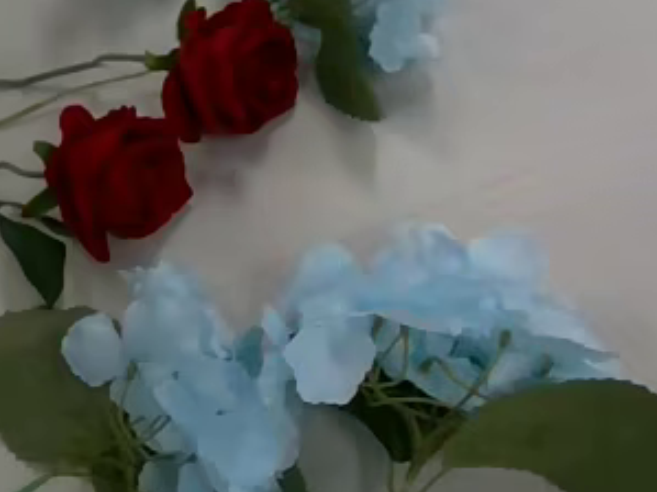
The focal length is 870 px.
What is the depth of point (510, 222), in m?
0.453
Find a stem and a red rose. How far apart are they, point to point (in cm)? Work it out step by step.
Stem: at (40, 482), depth ≈ 44.1 cm
Red rose: at (124, 174), depth ≈ 46.9 cm
Gap across the image ≈ 16.4 cm
Depth gap = 46.9 - 44.1 = 2.8 cm
Total distance = sqrt(gap across the image^2 + depth gap^2) = sqrt(16.4^2 + 2.8^2) = 16.6 cm
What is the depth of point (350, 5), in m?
0.508
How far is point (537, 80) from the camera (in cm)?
50.0
